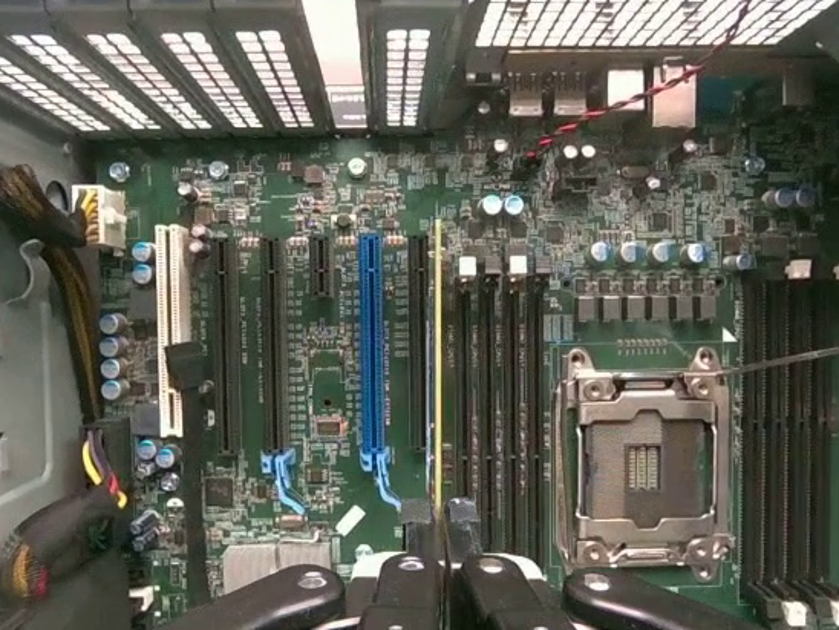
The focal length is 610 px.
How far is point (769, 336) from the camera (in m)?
0.260
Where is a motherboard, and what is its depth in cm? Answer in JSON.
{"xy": [311, 387], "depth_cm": 26.0}
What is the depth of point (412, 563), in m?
0.111
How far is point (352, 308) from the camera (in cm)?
25.9
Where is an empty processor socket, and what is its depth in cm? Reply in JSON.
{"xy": [645, 463], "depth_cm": 26.1}
